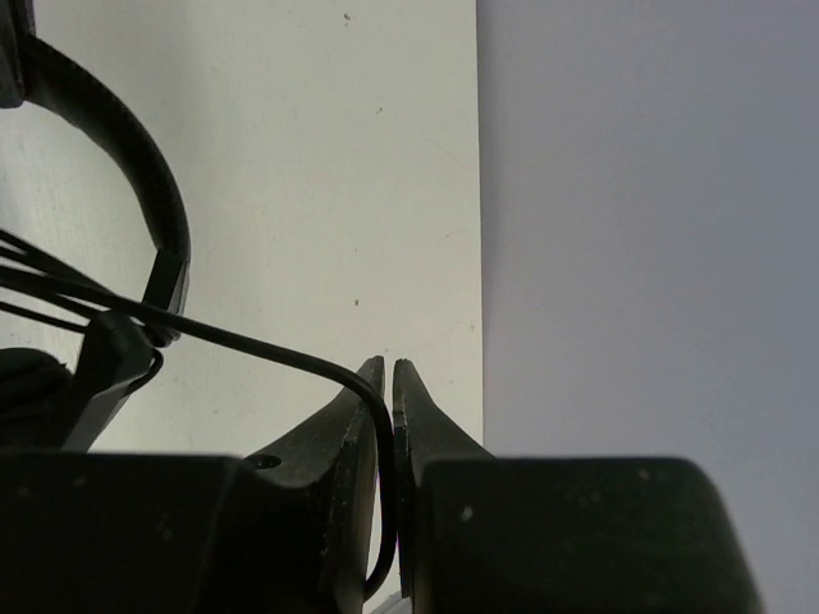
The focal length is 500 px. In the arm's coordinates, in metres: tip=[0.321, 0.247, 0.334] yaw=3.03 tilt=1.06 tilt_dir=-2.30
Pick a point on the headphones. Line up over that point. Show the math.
Headphones: pixel (120, 357)
Spot straight below the gripper: (92, 305)
Error right in the image ≈ -0.062 m (measured in the arm's xy plane; from this camera angle, the point appears right of the landing spot)
Error up in the image ≈ 0.007 m (measured in the arm's xy plane; from this camera angle, the point appears below the landing spot)
Image right, in the arm's axes = (cos(yaw), sin(yaw)) = (cos(3.03), sin(3.03)) = (-0.994, 0.111)
Image up, in the arm's axes = (-sin(yaw), cos(yaw)) = (-0.111, -0.994)
Move = error right × image right + error up × image up = -0.062 × (-0.994, 0.111) + 0.007 × (-0.111, -0.994) = (0.061, -0.014) m
Target = tip + move = (0.321, 0.247) + (0.061, -0.014) = (0.382, 0.233) m
Length of the move = √(0.061² + (-0.014)²) = 0.063 m
Lined up already (within 0.02 m)? 0.063 ≥ 0.02, so no
